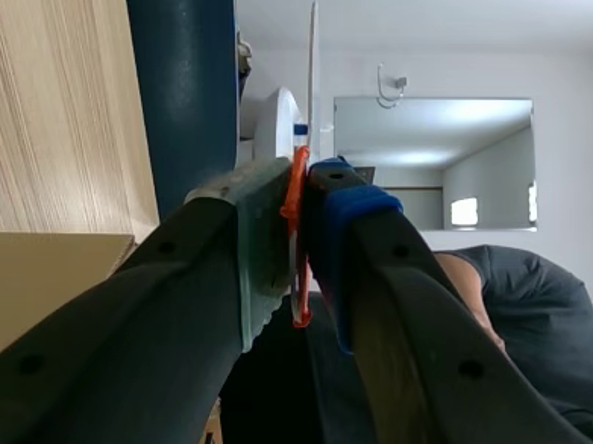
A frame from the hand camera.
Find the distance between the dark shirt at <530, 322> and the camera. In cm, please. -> 104 centimeters
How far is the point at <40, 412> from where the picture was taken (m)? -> 0.06 meters
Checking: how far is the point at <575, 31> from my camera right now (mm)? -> 2403 millimeters
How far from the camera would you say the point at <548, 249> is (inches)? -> 106 inches
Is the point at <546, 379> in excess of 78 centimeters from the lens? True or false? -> true
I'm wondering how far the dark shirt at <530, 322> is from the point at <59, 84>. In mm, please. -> 909 millimeters
